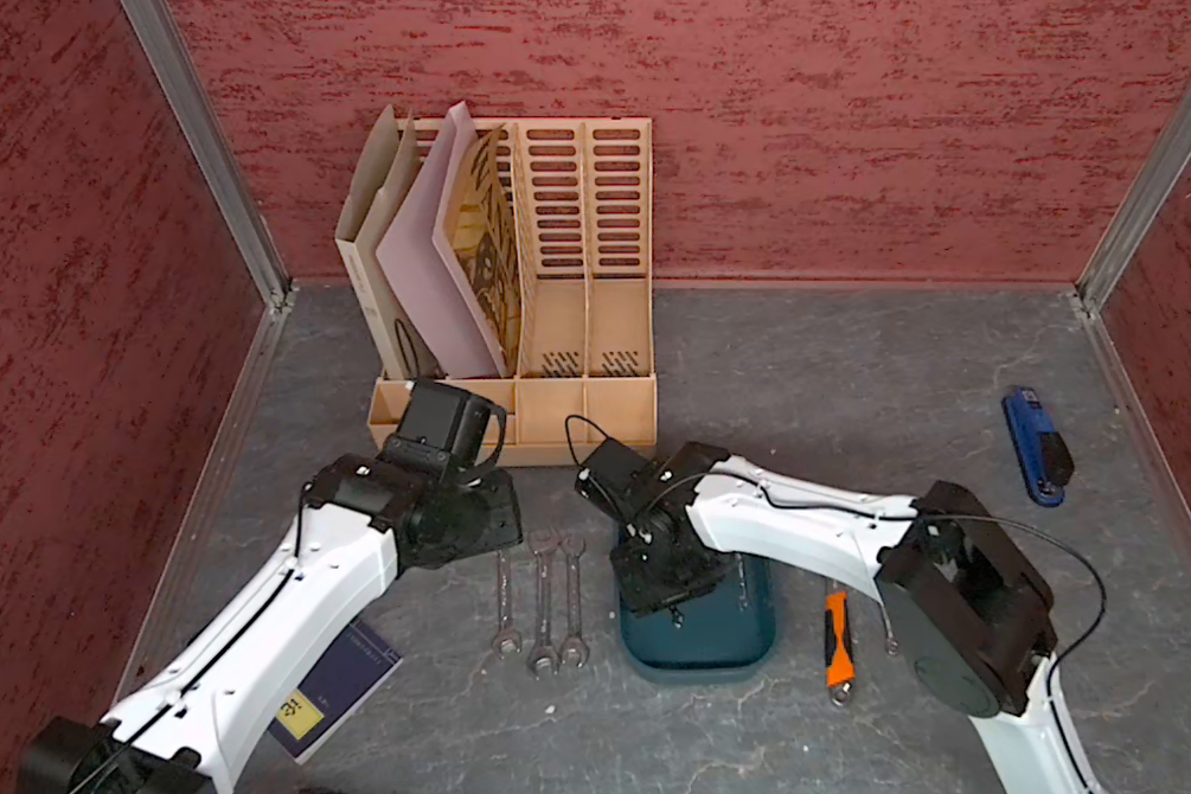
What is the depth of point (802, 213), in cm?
117.2
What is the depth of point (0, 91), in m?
0.741
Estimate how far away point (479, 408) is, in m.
0.676
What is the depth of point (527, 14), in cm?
94.7
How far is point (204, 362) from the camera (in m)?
1.088
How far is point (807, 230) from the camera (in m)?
1.202
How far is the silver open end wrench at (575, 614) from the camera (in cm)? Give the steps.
Edges: (575, 562), (575, 667)
True size ~ 11.2 cm
Apparent size = 667 - 562 = 105 px
Focal length ~ 860 px
Depth = focal length * true size / apparent size = 860 * 11.2 / 105 = 91.7 cm
